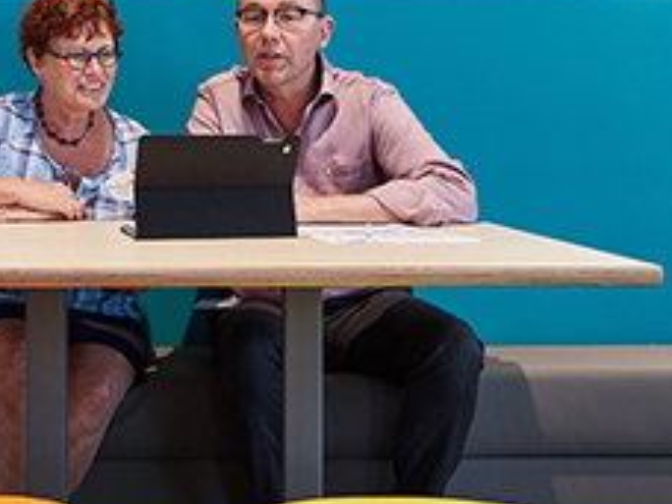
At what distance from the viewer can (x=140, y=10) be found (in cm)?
319

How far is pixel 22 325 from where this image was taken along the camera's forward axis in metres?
2.39

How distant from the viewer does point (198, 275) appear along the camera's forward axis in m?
1.57

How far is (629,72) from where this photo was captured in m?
3.25

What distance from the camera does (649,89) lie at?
10.7 feet

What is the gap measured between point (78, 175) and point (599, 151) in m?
1.21

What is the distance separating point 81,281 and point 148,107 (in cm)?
170

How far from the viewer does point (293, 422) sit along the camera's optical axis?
192cm

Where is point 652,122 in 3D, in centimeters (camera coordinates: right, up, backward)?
(70, 29, -324)

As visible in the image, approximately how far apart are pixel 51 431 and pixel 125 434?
610 mm

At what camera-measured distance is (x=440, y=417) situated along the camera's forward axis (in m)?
2.33

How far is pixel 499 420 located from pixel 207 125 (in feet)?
2.51

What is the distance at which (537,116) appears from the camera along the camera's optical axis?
322cm

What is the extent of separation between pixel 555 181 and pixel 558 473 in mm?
817

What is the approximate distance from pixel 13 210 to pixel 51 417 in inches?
20.5

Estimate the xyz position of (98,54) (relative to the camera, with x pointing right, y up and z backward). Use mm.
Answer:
(-408, 338, -2483)

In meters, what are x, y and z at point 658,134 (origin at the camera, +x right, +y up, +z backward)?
(0.71, 0.26, -3.24)

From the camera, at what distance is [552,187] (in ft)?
10.5
